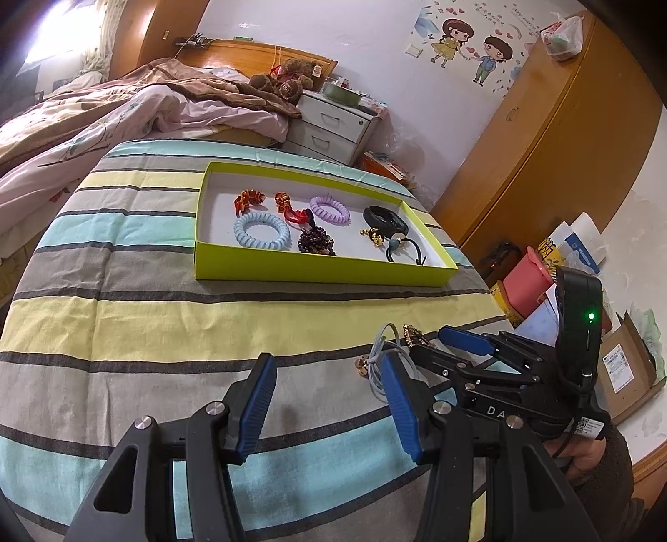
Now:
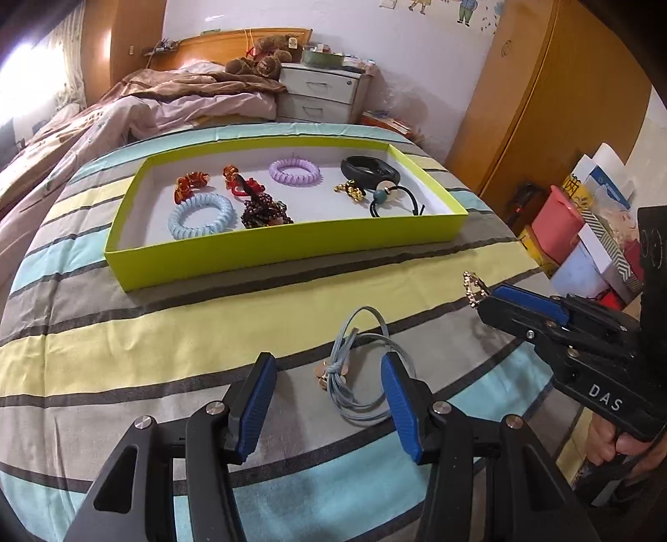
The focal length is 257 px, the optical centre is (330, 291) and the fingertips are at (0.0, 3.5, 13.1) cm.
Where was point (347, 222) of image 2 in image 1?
[372, 262]
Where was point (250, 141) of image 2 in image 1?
[295, 173]
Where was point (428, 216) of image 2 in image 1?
[428, 266]
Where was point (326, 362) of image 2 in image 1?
[364, 357]
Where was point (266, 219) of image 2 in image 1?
[318, 248]
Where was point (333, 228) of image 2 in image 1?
[362, 264]
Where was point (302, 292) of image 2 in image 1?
[342, 308]
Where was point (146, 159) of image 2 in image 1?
[210, 164]
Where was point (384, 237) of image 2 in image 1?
[395, 277]
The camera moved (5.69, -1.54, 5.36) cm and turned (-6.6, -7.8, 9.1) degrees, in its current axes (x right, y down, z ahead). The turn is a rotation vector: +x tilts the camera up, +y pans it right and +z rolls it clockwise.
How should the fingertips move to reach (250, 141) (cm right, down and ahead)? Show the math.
Match in image 1: (295, 173)
Lens distortion: too large to triangulate
Depth ≈ 22.1 cm
Right of the camera ≈ -8.2 cm
Down from the camera ≈ -15.4 cm
Offset = (right, down, depth) − fingertips = (-8.2, -15.4, 22.1) − (0.0, 3.5, 13.1) = (-8.2, -18.9, 9.0) cm
Between the fingers? no
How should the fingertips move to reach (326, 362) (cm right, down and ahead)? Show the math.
Match in image 1: (364, 357)
Lens distortion: small
With the camera's turn undone = (364, 357) rotated by (6.6, 7.8, -9.1) degrees = (407, 319)
Disparity in x = 407 − 326 = 81 px
Pixels from centre = 407 − 330 = 77 px
Depth = (focal length × move right − pixels from centre × move ahead) / disparity = (257 × 5.69 − 77 × 5.36) / 81 = (1462.33 − 412.72) / 81 = 1049.61 / 81 = 13.0 cm
Right of the camera = (x − centre x) × depth / focal length = (326 − 330) × 13.0 / 257 = -0.2 cm
Down from the camera = (y − centre y) × depth / focal length = (362 − 291) × 13.0 / 257 = 3.6 cm
Offset = (right, down, depth) − fingertips = (-0.2, 3.6, 13.0) − (0.0, 3.5, 13.1) = (-0.2, 0.1, -0.1) cm
Between the fingers? yes
